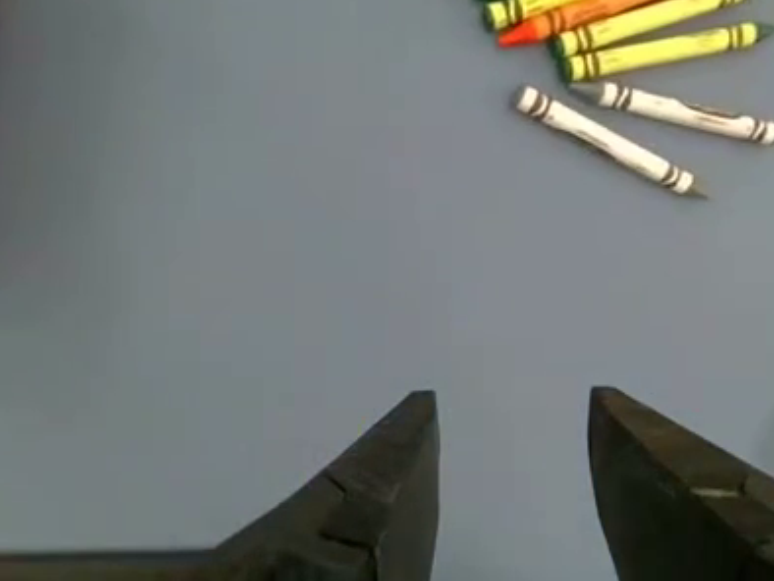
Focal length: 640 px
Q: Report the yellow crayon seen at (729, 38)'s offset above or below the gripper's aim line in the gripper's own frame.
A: It's 7.1 cm up.
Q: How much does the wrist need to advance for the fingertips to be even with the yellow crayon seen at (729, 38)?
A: It's 17.3 cm.
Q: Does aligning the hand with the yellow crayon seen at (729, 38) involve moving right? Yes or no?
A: yes
